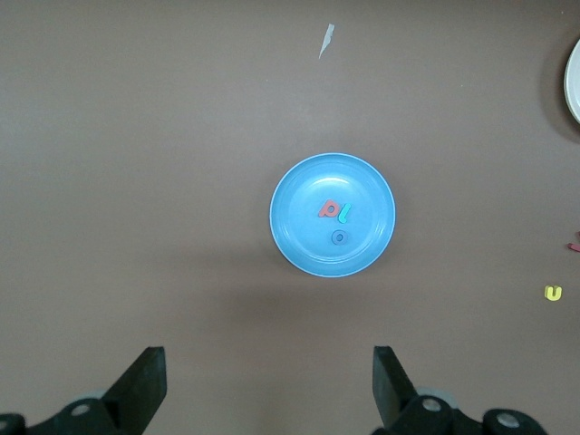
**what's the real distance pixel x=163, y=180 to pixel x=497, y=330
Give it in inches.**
Close to 24.4 inches.

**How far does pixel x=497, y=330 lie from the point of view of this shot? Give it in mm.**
602 millimetres.

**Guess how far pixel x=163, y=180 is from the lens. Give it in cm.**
Pixel x=163, y=180 sits about 56.8 centimetres away.

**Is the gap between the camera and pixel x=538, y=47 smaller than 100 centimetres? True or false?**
True.

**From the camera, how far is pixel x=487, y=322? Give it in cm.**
It's 60.0 centimetres away.

